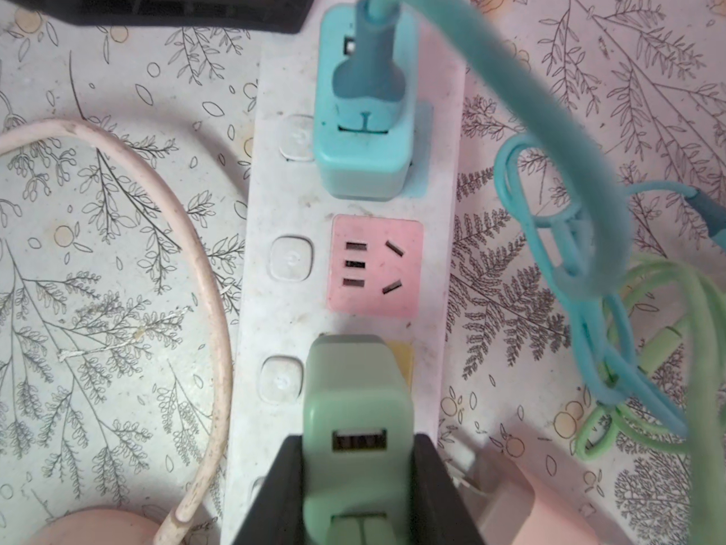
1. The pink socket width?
about 3.4 cm
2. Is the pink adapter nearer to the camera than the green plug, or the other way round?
the green plug
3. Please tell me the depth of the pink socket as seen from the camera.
about 14.0 cm
